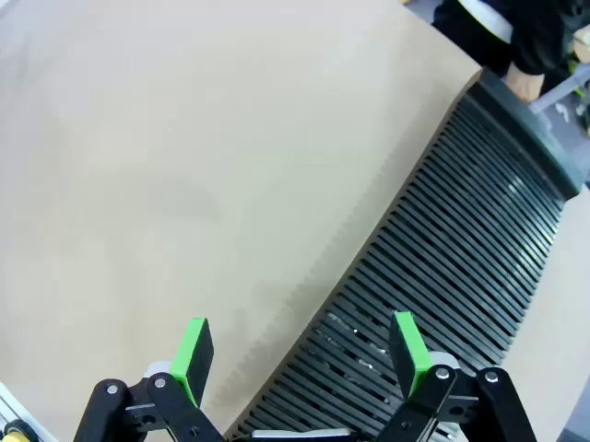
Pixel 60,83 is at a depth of 25 cm.
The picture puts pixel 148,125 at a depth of 26 cm.
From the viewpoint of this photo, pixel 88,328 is 23 cm away.
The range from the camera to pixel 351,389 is 23 cm.
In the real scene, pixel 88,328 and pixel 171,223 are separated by 11 cm, point to point.
